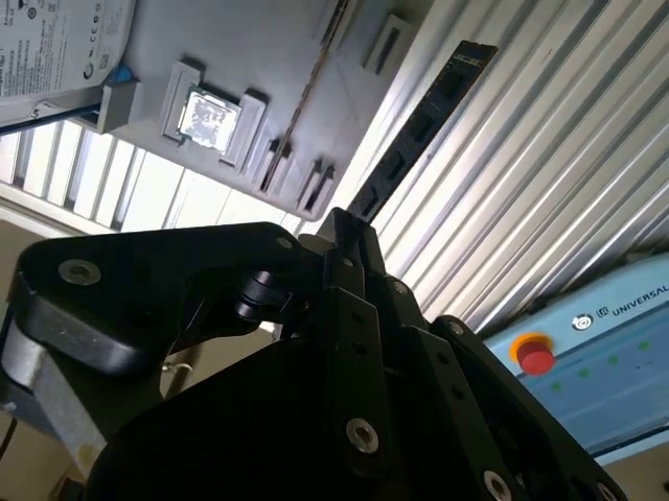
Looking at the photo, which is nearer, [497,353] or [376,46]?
[376,46]

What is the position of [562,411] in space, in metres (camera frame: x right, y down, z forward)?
(0.231, 0.163, 0.412)

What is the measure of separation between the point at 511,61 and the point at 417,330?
26.2cm

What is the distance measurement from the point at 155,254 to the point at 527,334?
0.350m

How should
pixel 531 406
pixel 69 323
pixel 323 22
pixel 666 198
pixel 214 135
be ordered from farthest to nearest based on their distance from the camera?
pixel 666 198 → pixel 214 135 → pixel 323 22 → pixel 531 406 → pixel 69 323

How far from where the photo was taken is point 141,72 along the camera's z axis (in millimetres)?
279

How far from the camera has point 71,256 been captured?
73mm

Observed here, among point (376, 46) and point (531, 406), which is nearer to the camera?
point (531, 406)

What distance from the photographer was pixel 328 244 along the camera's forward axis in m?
0.131

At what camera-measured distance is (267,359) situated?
81 millimetres

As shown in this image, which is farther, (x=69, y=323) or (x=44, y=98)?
(x=44, y=98)

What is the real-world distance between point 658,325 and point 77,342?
438mm

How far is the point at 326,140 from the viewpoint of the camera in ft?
0.994

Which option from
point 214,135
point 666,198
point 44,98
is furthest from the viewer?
point 666,198

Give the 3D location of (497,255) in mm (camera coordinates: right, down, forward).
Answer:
(142, 5, 358)

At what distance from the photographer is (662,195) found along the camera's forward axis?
331mm

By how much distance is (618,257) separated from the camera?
0.358 meters

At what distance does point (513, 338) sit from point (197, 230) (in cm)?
33.6

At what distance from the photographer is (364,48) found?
0.895 feet

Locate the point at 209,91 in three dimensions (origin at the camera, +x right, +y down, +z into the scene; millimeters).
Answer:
(-86, -110, 284)

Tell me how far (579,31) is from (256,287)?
0.298m

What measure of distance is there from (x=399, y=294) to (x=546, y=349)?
0.288m

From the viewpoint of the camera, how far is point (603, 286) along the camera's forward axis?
1.104 ft
